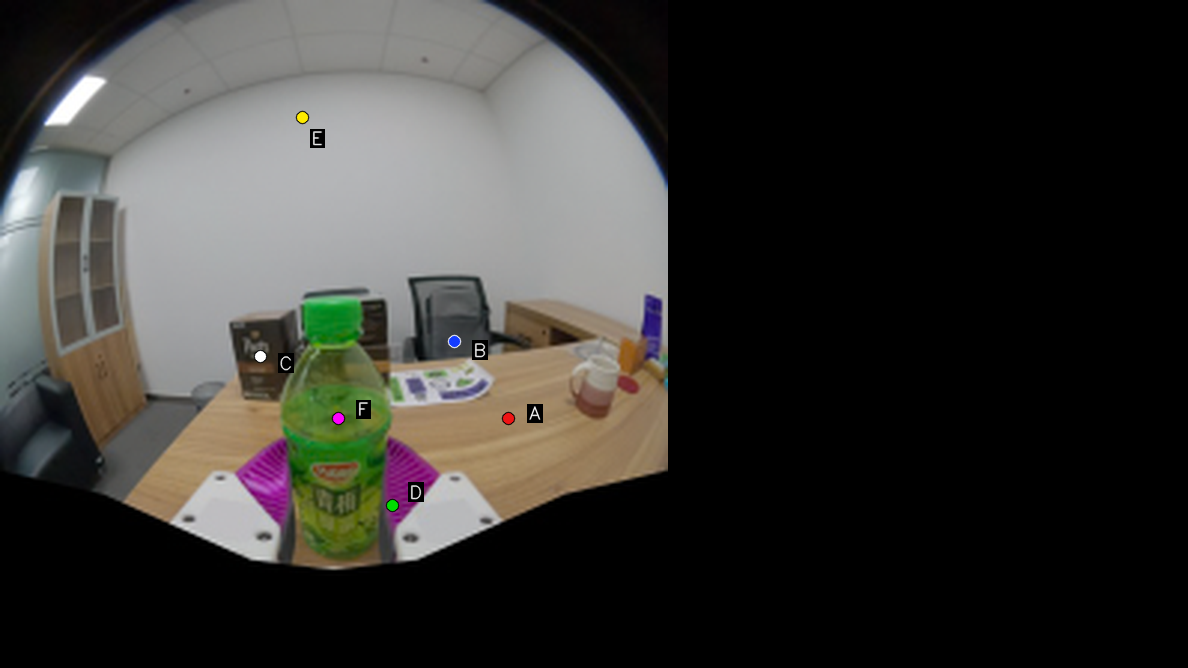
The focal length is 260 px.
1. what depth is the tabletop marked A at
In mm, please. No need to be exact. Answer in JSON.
{"estimate_mm": 302}
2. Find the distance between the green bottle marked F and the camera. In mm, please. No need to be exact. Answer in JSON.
{"estimate_mm": 96}
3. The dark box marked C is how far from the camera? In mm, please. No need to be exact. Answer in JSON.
{"estimate_mm": 432}
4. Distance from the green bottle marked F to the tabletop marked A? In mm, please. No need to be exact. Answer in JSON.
{"estimate_mm": 338}
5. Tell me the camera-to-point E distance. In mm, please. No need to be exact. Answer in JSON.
{"estimate_mm": 1294}
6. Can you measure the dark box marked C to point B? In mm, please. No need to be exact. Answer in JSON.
{"estimate_mm": 904}
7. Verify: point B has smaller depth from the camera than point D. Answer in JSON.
{"estimate": false}
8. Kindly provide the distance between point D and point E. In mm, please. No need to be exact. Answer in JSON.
{"estimate_mm": 1962}
